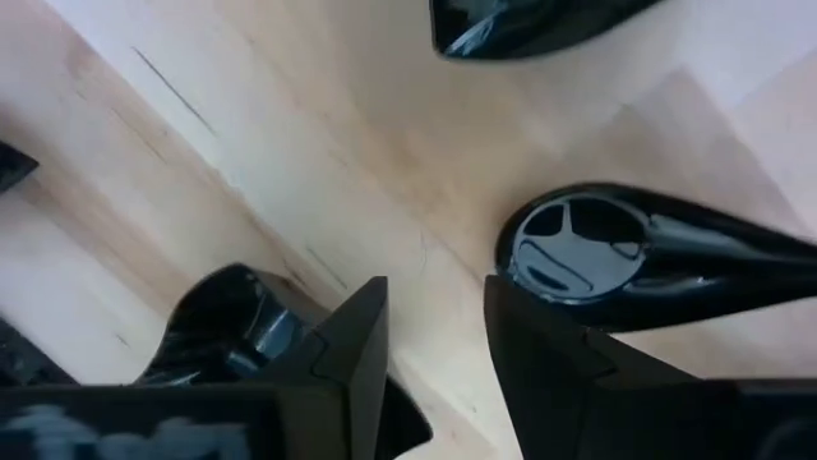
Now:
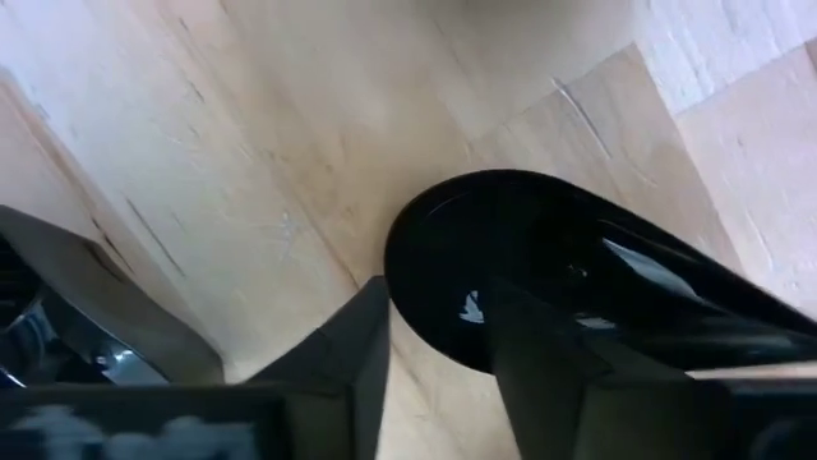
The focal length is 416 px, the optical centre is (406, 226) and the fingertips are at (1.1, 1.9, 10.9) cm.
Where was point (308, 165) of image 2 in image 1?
[432, 200]
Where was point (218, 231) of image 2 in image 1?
[373, 258]
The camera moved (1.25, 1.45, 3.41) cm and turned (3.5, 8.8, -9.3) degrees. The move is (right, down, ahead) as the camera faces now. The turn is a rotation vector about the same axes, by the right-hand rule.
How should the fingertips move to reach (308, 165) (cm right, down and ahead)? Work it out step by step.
Match in image 1: (432, 200)
Lens distortion: small
Without the rotation = (432, 200) rotated by (-3.5, -8.8, 9.3) degrees = (370, 225)
Parallax in x = 370 − 308 = 62 px
Pixels from centre = 370 − 406 = -36 px
Depth = (focal length × move right − pixels from centre × move ahead) / parallax = (416 × 1.25 − (-36) × 3.41) / 62 = (520 − (-122.76)) / 62 = 642.76 / 62 = 10.4 cm
Right of the camera = (x − centre x) × depth / focal length = (308 − 406) × 10.4 / 416 = -2.5 cm
Down from the camera = (y − centre y) × depth / focal length = (165 − 226) × 10.4 / 416 = -1.5 cm
From the fingertips = (right, down, depth) − fingertips = (-2.5, -1.5, 10.4) − (1.1, 1.9, 10.9) = (-3.6, -3.4, -0.5) cm
Would closing now pinch that exact spot? no
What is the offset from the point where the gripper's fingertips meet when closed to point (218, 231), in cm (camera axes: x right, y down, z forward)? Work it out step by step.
Match in image 1: (373, 258)
Lens distortion: small
Without the rotation = (373, 258) rotated by (-3.5, -8.8, 9.3) degrees = (300, 274)
Parallax in x = 300 − 218 = 82 px
Pixels from centre = 300 − 406 = -106 px
Depth = (focal length × move right − pixels from centre × move ahead) / parallax = (416 × 1.25 − (-106) × 3.41) / 82 = (520 − (-361.46)) / 82 = 881.46 / 82 = 10.7 cm
Right of the camera = (x − centre x) × depth / focal length = (218 − 406) × 10.7 / 416 = -4.8 cm
Down from the camera = (y − centre y) × depth / focal length = (231 − 226) × 10.7 / 416 = 0.1 cm
From the fingertips = (right, down, depth) − fingertips = (-4.8, 0.1, 10.7) − (1.1, 1.9, 10.9) = (-5.9, -1.8, -0.2) cm
Would closing now pinch that exact spot? no
